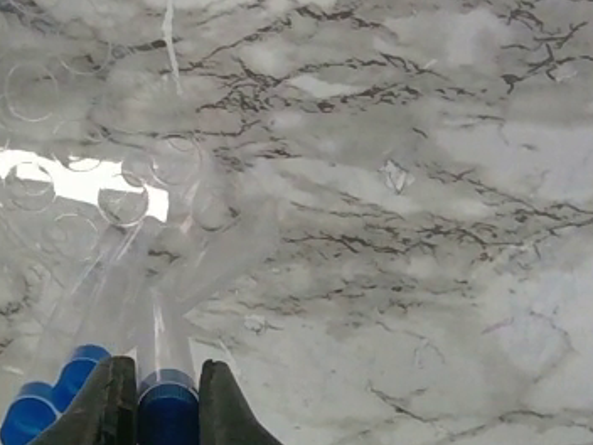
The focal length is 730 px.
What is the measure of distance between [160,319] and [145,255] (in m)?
0.024

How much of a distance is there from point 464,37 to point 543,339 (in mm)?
107

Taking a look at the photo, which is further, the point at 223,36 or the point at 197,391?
the point at 223,36

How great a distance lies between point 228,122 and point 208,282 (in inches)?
2.19

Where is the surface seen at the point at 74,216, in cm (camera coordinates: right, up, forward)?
(-7.4, 0.2, 23.7)

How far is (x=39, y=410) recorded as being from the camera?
17.0 centimetres

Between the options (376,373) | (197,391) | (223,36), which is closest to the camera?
(197,391)

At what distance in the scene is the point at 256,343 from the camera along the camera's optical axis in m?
0.257

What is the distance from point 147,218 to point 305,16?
0.080 m

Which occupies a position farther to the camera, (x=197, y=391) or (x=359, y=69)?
(x=359, y=69)

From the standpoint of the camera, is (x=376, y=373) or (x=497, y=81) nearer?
(x=497, y=81)

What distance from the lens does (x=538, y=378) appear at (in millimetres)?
267

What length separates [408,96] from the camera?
9.03 inches

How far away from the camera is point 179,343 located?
0.249m

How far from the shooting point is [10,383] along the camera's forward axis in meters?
0.260

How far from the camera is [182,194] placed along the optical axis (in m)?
0.236

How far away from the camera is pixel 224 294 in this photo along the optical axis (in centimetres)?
25.0

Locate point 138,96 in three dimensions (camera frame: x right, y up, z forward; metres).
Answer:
(-0.049, 0.039, 0.225)

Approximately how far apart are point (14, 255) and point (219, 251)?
7.1cm

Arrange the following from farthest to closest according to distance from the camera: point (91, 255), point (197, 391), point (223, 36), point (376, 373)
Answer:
point (376, 373) → point (91, 255) → point (223, 36) → point (197, 391)

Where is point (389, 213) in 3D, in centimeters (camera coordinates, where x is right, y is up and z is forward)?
(2.9, 0.3, 24.2)

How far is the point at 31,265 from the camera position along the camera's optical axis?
24.3 cm
